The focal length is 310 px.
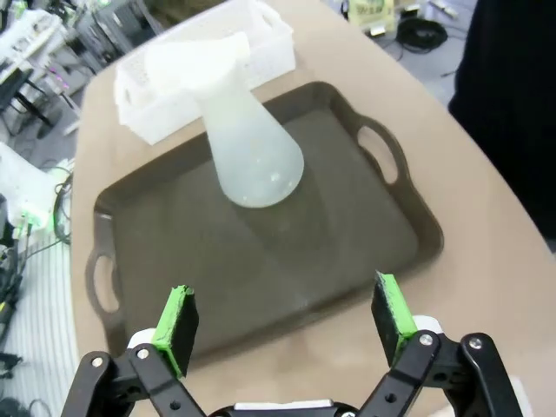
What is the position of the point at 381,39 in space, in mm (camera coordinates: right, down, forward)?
(656, -1118, 1721)

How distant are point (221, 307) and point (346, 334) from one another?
0.446 feet

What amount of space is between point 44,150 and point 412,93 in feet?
9.804

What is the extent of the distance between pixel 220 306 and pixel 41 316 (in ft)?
1.899

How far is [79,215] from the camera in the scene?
0.463 meters

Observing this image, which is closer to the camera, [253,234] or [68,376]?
[253,234]

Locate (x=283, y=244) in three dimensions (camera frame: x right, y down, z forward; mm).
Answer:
(5, 32, 342)

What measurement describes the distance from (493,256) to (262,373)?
0.267 meters

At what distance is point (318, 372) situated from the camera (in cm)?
27.8

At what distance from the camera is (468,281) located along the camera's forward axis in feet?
0.897

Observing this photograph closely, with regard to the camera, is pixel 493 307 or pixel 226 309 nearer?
pixel 493 307

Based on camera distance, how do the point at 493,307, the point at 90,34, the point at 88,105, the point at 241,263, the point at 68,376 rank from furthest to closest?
the point at 90,34
the point at 88,105
the point at 68,376
the point at 241,263
the point at 493,307

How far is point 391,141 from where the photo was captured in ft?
1.057

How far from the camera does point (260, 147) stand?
0.987ft

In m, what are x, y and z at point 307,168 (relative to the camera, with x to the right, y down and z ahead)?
(0.035, -0.056, 0.377)

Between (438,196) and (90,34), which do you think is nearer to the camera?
(438,196)

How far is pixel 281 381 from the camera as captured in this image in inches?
11.11

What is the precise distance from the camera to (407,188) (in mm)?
310

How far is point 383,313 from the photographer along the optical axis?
0.116 m

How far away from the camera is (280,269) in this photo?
33.1cm

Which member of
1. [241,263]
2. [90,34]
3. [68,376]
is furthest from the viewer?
[90,34]

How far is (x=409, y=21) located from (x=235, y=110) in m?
2.111

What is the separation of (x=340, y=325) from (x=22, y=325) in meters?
0.794
